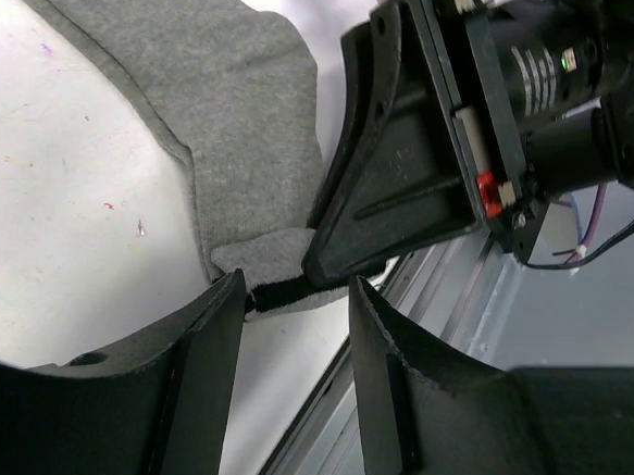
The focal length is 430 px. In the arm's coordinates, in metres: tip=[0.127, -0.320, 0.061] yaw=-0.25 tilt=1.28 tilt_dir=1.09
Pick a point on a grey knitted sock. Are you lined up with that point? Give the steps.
Grey knitted sock: at (216, 73)
Spot straight below the gripper: (227, 302)
Offset right in the image ≈ -0.018 m
Offset up in the image ≈ 0.109 m
Image right, in the arm's axes = (cos(yaw), sin(yaw)) = (cos(-0.25), sin(-0.25)) = (0.969, -0.247)
Image up, in the arm's axes = (-sin(yaw), cos(yaw)) = (0.247, 0.969)
Move = offset right * image right + offset up * image up = -0.018 * (0.969, -0.247) + 0.109 * (0.247, 0.969) = (0.009, 0.110) m
New position = tip + move = (0.127, -0.320) + (0.009, 0.110) = (0.136, -0.210) m
Length of the move = sqrt(0.009^2 + 0.110^2) = 0.110 m
Lined up (within 0.02 m)? 0.110 >= 0.02, so no
